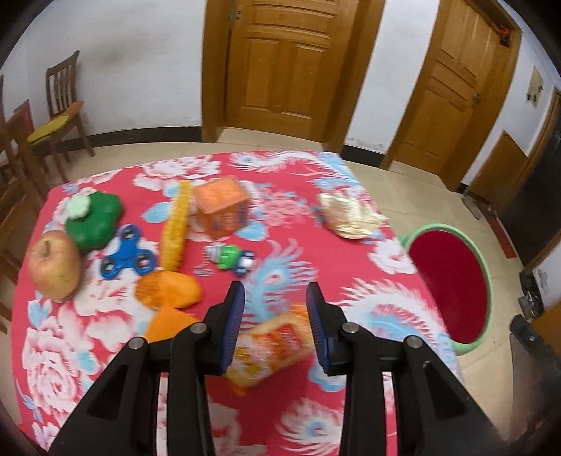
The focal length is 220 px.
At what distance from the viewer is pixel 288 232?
0.809ft

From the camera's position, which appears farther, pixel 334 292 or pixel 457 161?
pixel 457 161

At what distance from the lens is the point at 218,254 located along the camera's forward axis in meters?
0.197

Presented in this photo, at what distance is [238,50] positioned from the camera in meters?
1.066

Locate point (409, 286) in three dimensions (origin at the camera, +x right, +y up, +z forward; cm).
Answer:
(15.5, -6.5, 21.6)

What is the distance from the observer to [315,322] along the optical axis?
0.305ft

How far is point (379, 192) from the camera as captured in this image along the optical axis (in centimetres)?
129.8

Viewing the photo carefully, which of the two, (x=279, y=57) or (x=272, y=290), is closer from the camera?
(x=272, y=290)

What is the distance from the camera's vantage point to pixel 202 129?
129.7cm

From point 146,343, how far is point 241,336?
0.312ft

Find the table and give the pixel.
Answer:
[105, 351]

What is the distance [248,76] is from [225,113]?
353 millimetres

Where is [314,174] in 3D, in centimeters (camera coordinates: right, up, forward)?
(5.8, 9.1, 32.9)

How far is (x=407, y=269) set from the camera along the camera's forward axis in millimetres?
233

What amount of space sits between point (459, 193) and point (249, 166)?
2343 millimetres

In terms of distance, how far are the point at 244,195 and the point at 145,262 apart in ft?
0.412

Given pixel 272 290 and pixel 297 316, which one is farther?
pixel 272 290

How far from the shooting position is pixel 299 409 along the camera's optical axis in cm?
13.0
